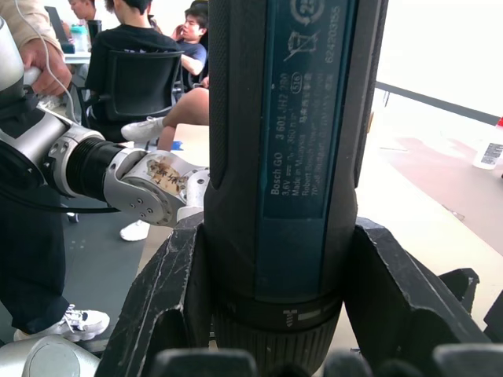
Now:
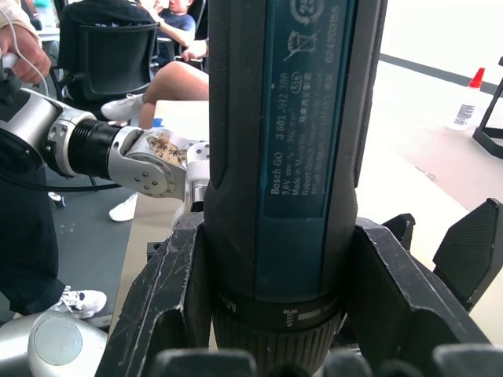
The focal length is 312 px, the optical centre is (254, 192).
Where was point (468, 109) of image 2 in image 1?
[496, 148]
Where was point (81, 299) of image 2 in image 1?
[84, 319]
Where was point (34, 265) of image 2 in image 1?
[41, 281]
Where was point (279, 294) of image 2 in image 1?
on the gripper
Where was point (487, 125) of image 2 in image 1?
out of view
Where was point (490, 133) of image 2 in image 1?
out of view
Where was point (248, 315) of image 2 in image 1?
on the gripper
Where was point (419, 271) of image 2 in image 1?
on the gripper
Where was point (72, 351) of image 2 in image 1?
out of view
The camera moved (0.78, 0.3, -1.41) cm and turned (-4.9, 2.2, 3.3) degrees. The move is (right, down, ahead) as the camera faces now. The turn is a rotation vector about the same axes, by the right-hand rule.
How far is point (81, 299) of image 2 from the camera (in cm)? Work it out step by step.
In image 1: (84, 319)
Lens distortion: small
Corrected for the turn = (84, 319) rotated by (4.9, -2.2, -3.3) degrees = (81, 301)
Parallax in y = 301 - 299 = 2 px, too small to triangulate
Depth by eye ~ 97.3 cm
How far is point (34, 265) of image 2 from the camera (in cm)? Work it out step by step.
In image 1: (41, 281)
Lens distortion: small
Corrected for the turn = (41, 281) rotated by (4.9, -2.2, -3.3) degrees = (33, 267)
Parallax in y = 267 - 265 = 2 px, too small to triangulate
Depth by eye ~ 77.8 cm
